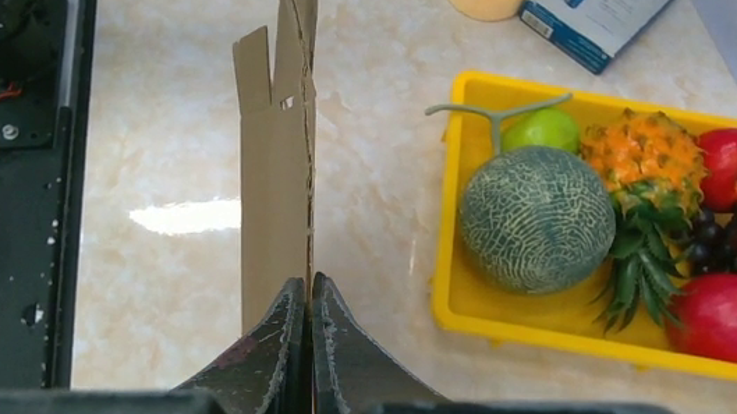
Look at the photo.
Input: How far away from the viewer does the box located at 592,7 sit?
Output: Approx. 59.5 cm
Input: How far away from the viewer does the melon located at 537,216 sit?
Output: Approx. 38.8 cm
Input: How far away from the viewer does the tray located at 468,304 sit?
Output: Approx. 47.7 cm
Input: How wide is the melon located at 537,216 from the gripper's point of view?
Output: Approx. 10.8 cm
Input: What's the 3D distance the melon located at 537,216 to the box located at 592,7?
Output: Approx. 34.2 cm
